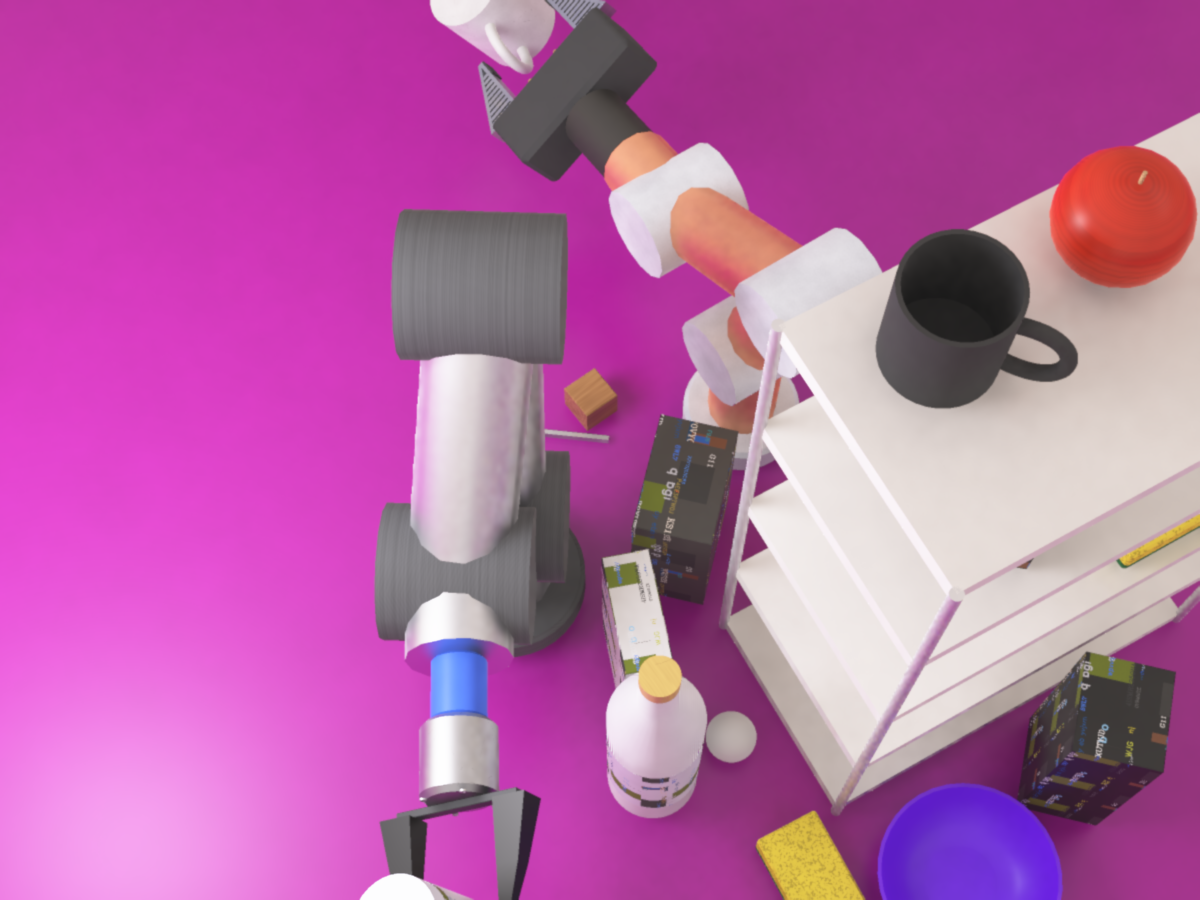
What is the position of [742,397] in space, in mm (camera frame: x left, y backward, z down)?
(-118, -1454, -43)

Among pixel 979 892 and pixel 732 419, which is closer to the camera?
pixel 979 892

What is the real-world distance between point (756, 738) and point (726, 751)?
0.104ft

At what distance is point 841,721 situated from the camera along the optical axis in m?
1.354

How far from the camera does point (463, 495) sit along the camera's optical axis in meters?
1.266

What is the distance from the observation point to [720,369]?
1.445 meters

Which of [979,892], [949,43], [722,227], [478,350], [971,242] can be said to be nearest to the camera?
[971,242]

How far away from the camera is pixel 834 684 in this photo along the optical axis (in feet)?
4.480

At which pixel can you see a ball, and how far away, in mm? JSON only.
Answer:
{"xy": [731, 736], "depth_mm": 1465}

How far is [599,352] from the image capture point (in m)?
1.654

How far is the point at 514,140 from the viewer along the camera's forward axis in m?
1.540

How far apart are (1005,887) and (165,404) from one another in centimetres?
86.2

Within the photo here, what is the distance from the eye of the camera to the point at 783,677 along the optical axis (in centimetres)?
151.2

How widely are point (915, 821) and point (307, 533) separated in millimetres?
588

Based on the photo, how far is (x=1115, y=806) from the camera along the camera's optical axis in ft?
4.614

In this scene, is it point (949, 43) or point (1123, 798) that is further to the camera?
point (949, 43)

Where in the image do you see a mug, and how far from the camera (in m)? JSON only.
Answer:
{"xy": [500, 27], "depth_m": 1.604}

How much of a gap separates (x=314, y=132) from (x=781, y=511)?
2.396 feet

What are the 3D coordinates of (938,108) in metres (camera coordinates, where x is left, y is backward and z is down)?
(-0.338, -1.757, -0.341)
